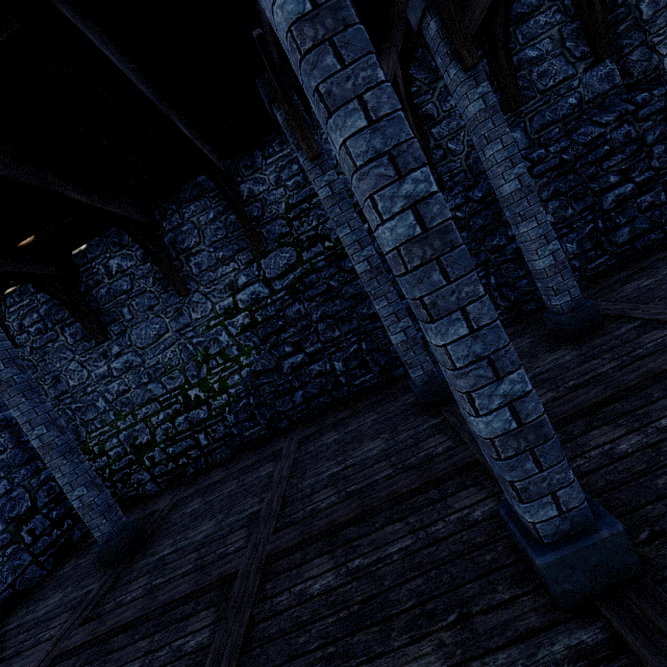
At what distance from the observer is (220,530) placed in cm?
499

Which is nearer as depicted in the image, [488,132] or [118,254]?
[488,132]

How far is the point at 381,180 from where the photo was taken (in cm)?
175

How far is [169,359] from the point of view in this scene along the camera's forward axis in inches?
314

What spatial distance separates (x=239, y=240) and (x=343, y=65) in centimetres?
632

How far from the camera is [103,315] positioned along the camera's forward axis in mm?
7875

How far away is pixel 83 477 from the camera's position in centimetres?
573

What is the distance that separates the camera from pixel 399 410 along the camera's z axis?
579 cm

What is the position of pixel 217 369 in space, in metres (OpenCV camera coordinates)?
(-2.78, 0.86, 7.98)

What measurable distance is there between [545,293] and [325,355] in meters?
4.39

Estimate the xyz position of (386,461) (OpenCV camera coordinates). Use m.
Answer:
(0.71, 1.72, 4.50)

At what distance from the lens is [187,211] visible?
24.6ft

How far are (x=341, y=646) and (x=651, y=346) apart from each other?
4528 millimetres

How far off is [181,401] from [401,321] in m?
5.90

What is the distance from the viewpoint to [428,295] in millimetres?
1834

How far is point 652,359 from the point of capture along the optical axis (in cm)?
366

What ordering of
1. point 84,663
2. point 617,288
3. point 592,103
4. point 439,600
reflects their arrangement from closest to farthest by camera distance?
point 439,600 → point 84,663 → point 617,288 → point 592,103

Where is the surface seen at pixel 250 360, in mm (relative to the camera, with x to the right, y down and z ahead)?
(-1971, 632, 7934)

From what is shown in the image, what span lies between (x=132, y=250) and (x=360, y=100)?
7638mm

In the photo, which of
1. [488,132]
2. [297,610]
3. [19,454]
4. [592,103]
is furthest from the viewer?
[19,454]

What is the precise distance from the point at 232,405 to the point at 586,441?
695cm

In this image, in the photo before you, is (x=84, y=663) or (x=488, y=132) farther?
(x=488, y=132)

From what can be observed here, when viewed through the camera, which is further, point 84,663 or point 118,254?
point 118,254
